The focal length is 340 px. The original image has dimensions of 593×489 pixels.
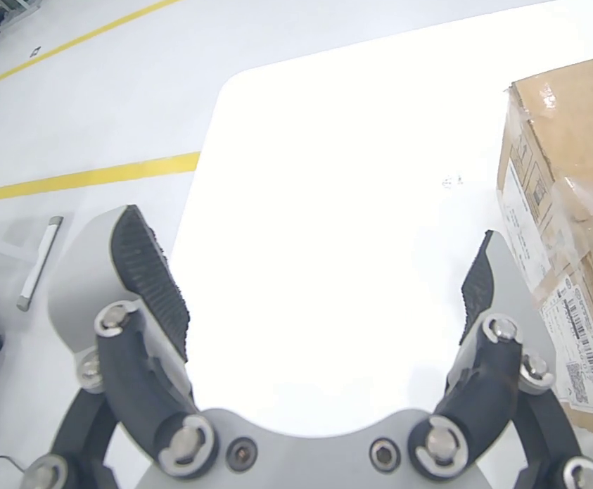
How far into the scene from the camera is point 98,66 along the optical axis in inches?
88.11

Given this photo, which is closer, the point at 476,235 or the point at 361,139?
the point at 476,235

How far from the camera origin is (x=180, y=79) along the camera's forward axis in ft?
5.840

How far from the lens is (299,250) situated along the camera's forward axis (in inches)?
17.44

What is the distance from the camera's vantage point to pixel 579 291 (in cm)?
19.2

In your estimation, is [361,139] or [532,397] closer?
[532,397]

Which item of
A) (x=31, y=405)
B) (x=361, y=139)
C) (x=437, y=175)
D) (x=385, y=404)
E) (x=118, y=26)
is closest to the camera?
(x=385, y=404)

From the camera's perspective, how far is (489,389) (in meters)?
0.073

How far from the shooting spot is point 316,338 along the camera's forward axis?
1.300 feet

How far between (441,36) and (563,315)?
1.423ft

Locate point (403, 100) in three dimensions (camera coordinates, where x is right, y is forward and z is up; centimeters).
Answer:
(15.2, 45.3, 20.3)

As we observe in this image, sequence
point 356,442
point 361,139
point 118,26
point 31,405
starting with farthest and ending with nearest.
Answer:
point 118,26
point 31,405
point 361,139
point 356,442

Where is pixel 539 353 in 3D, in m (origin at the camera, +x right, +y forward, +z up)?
(0.063, 0.083, -0.028)

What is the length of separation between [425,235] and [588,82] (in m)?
0.209

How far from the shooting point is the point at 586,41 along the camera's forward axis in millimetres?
368

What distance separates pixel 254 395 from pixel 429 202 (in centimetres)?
30.7

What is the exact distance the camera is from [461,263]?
354mm

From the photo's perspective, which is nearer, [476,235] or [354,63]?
[476,235]

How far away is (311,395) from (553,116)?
343 millimetres

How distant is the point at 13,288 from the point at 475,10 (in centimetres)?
246.4

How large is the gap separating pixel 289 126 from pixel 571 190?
1.355 feet

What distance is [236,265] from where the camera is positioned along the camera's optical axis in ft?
1.564

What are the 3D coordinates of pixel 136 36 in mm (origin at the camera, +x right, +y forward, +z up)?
(-1089, 2177, 1397)
